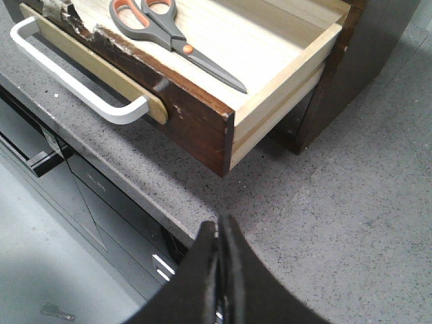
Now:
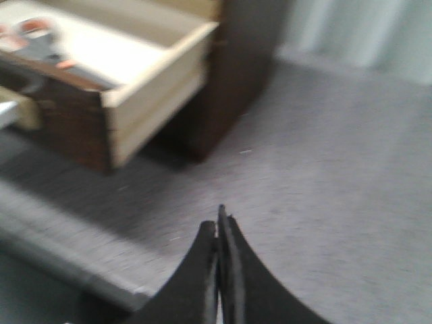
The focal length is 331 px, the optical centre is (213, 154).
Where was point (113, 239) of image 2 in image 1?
[208, 217]
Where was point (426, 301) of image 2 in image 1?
out of view
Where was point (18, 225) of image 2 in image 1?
[132, 185]
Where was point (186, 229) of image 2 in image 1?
[275, 222]
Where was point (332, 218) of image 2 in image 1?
[429, 243]
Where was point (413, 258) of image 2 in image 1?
out of view
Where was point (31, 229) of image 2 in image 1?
[142, 191]
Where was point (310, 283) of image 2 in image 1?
[390, 307]
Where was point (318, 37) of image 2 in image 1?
out of view
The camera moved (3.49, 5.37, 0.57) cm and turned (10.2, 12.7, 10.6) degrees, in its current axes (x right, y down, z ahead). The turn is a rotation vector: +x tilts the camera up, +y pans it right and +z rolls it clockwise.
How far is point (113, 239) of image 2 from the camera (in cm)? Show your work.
In image 1: (208, 217)
Lens distortion: small
With the camera's turn undone = (208, 217) rotated by (-10.2, -12.7, -10.6) degrees = (150, 290)
Disparity in y = 290 − 239 = 51 px
Pixels from centre = 290 − 154 = 136 px
Depth = (focal length × move down − pixels from centre × move ahead) ÷ disparity = (331 × 5.37 − 136 × 0.57) ÷ 51 = (1777.47 − 77.52) ÷ 51 = 1699.95 ÷ 51 = 33.3 cm
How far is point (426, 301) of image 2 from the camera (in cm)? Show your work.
In image 1: out of view, so can't triangulate
Depth by eye ≈ 32.0 cm
